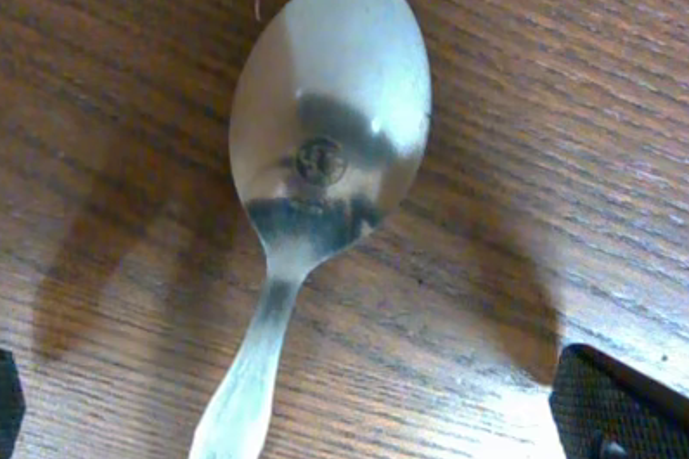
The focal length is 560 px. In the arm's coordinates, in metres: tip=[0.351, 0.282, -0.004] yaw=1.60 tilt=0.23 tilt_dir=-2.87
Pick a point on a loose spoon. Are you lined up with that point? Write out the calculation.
Loose spoon: at (331, 125)
Spot straight below the gripper: (287, 358)
Error right in the image ≈ 0.007 m
Error up in the image ≈ 0.044 m
Image right, in the arm's axes = (cos(yaw), sin(yaw)) = (cos(1.60), sin(1.60)) = (-0.029, 1.000)
Image up, in the arm's axes = (-sin(yaw), cos(yaw)) = (-1.000, -0.029)
Move = error right × image right + error up × image up = 0.007 × (-0.029, 1.000) + 0.044 × (-1.000, -0.029) = (-0.044, 0.006) m
Target = tip + move = (0.351, 0.282) + (-0.044, 0.006) = (0.307, 0.288) m
Length of the move = √((-0.044)² + 0.006²) = 0.044 m
Lined up (within 0.02 m)? 0.044 ≥ 0.02, so no
